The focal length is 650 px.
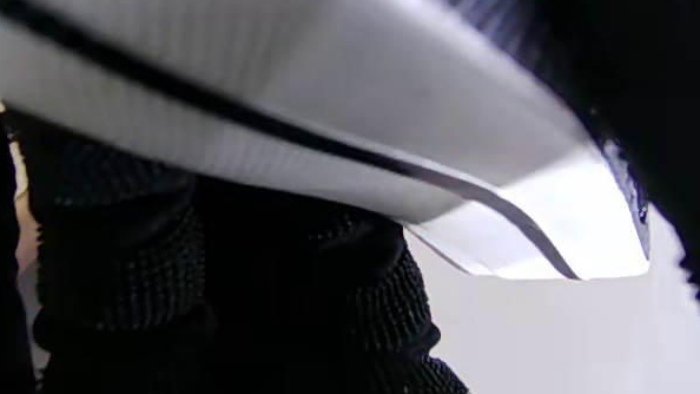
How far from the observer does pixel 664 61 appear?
0.07 m

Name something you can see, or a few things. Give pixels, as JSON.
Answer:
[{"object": "white sidewall", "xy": [170, 14]}]

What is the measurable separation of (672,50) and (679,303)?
531mm

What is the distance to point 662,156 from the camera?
0.07 m

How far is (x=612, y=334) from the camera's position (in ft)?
1.75

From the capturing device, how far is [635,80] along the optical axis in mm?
71

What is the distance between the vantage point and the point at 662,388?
1.733ft

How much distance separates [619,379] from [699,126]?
19.84 inches

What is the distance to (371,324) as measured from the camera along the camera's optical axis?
9.5 centimetres

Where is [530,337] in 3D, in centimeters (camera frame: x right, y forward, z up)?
(12.8, 52.0, -10.2)

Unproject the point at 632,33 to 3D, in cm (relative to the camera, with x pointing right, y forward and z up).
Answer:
(2.8, 7.0, 1.7)

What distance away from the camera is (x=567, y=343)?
52.4cm

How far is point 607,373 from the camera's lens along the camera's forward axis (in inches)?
20.64
